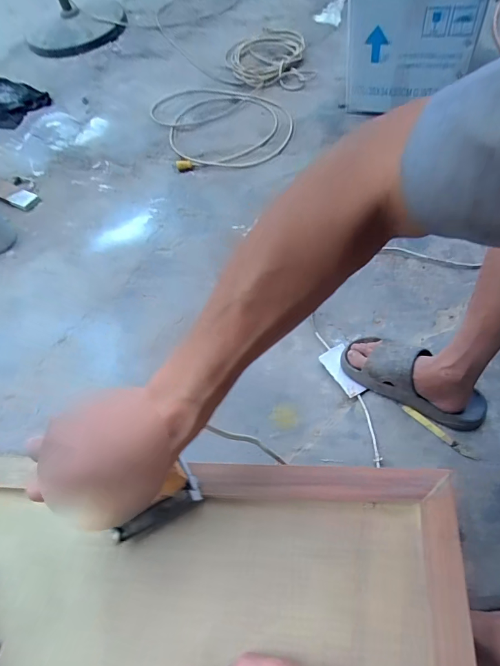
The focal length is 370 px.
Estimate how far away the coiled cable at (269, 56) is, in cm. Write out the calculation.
Opposite edges: (226, 59), (304, 59)
Physical span ≈ 27.5 cm
Span in pixels = 304 − 226 = 78 px
Depth = focal length × physical span / span in pixels = 370 × 27.5 / 78 = 130.4 cm
